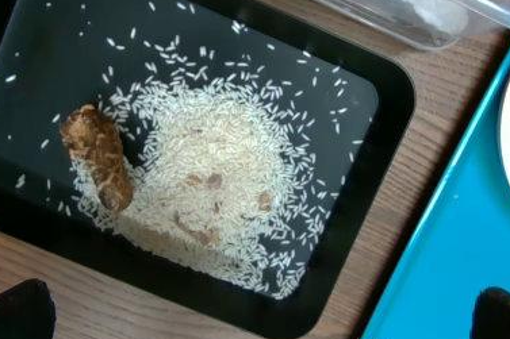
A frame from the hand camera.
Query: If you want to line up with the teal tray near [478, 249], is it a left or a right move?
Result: Right
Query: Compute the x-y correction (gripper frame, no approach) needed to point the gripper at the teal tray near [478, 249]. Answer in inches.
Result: 5.9 inches right, then 5.0 inches down
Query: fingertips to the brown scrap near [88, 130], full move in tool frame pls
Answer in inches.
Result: 4.3 inches left, then 1.4 inches down, then 7.0 inches forward
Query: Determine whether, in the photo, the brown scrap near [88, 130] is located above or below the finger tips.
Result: Above
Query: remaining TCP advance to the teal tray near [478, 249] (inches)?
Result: 6.9 inches
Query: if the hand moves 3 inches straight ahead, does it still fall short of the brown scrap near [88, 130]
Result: Yep
